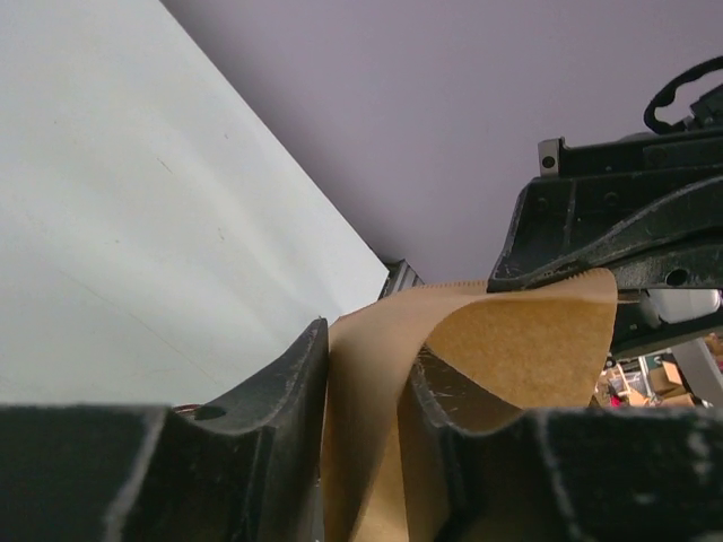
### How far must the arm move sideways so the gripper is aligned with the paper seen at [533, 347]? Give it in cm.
Probably 6.8 cm right.

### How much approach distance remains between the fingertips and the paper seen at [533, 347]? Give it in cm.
Approx. 0.6 cm.

